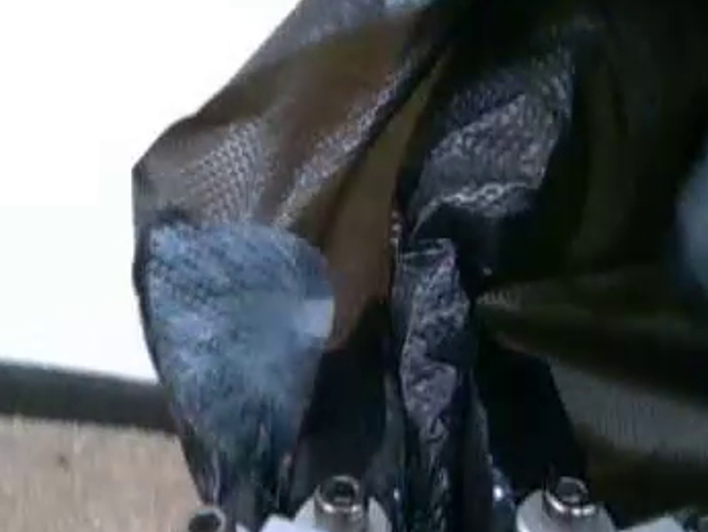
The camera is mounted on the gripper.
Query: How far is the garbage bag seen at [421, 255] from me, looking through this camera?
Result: 11.4 cm
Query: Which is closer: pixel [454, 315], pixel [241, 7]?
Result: pixel [454, 315]
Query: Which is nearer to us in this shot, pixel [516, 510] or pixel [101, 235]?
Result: pixel [516, 510]
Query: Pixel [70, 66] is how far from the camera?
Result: 41.8 cm
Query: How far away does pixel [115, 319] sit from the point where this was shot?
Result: 54.0 cm
